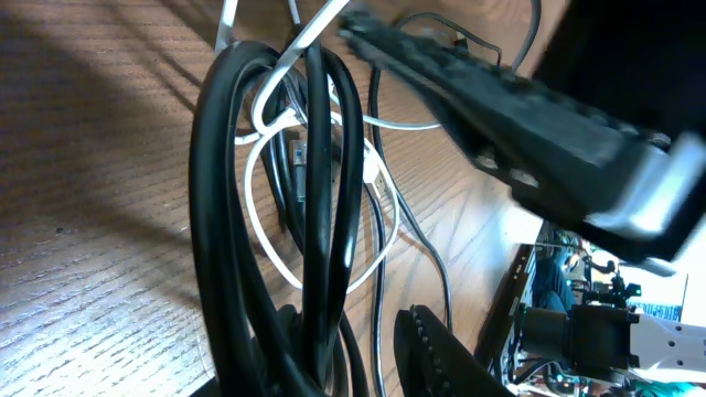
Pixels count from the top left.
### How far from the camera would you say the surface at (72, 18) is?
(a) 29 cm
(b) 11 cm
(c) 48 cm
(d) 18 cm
b

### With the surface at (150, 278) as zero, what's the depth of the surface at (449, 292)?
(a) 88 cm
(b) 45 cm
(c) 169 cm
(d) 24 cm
d

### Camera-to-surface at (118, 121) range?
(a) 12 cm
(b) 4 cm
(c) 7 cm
a

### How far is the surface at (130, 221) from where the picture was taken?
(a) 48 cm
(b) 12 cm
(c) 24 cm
b

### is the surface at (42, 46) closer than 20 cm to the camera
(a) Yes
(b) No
a

